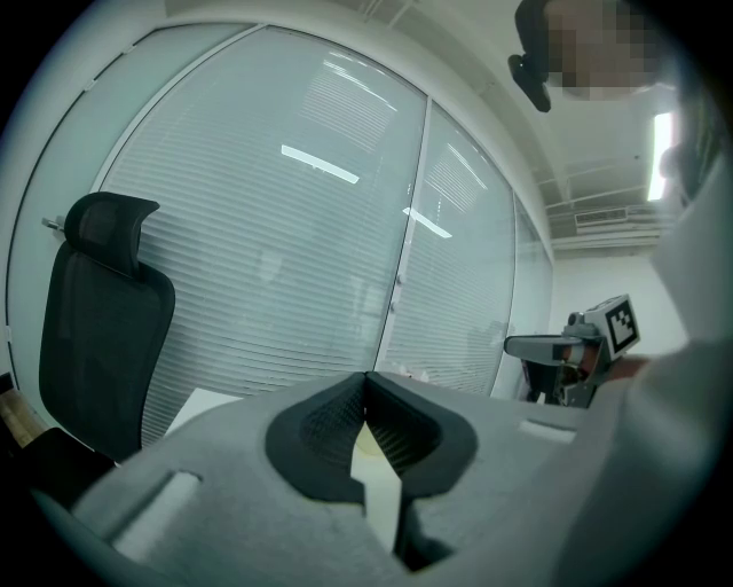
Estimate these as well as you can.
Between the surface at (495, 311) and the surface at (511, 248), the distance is 56.2 cm.
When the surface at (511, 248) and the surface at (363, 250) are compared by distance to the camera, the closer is the surface at (363, 250).
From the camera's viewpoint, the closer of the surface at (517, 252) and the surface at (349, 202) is the surface at (349, 202).
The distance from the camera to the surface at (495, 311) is 96.7 cm.
